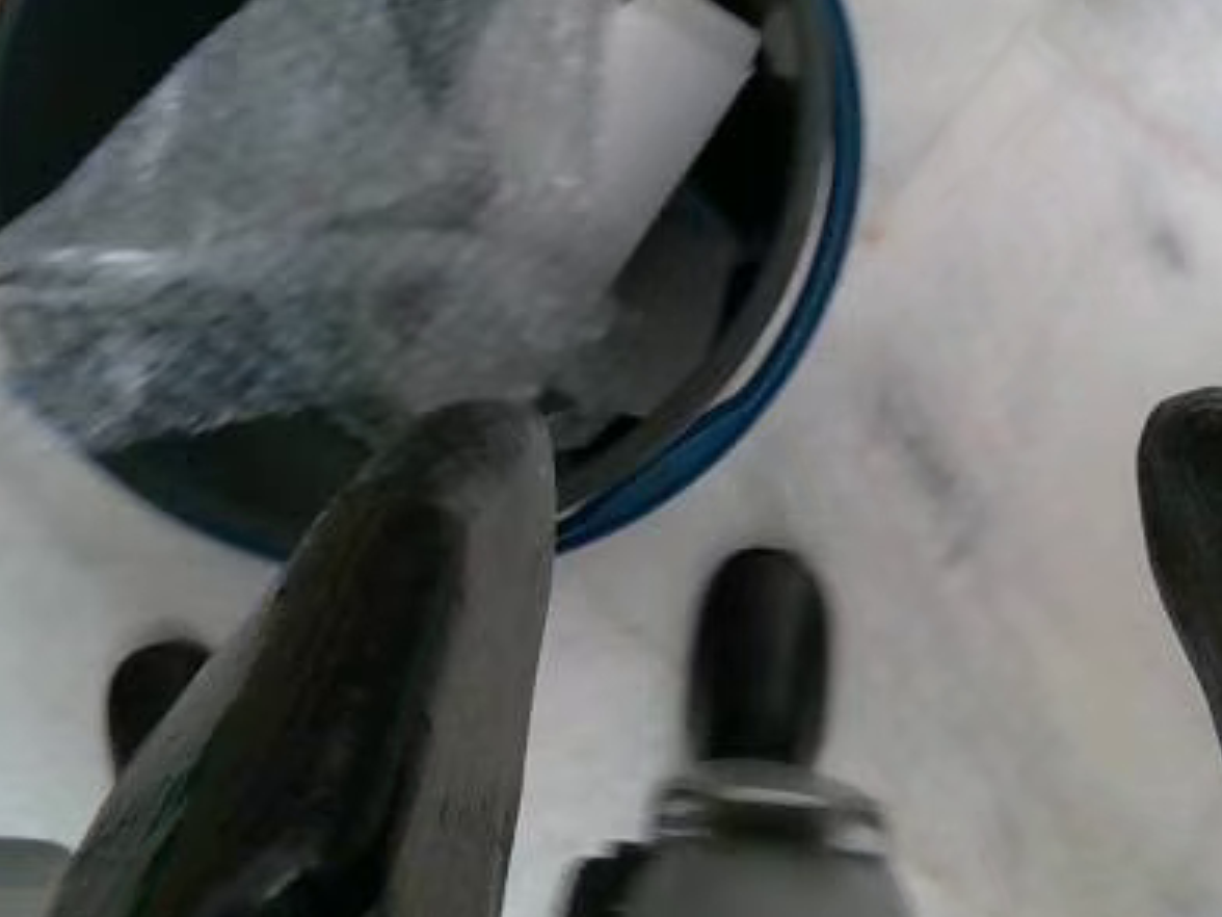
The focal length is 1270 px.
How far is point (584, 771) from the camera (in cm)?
62.1
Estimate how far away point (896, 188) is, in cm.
65.4
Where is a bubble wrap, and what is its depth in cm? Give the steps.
Pixel: (328, 219)
Endpoints: (66, 183), (586, 157)
Apparent span = √((586 − 66)² + (183 − 157)²) = 521 px
Actual span ≈ 16.9 cm
Distance = focal length × actual span ÷ apparent span = 1270 × 16.9 ÷ 521 = 41.2 cm
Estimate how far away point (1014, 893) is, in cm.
60.3
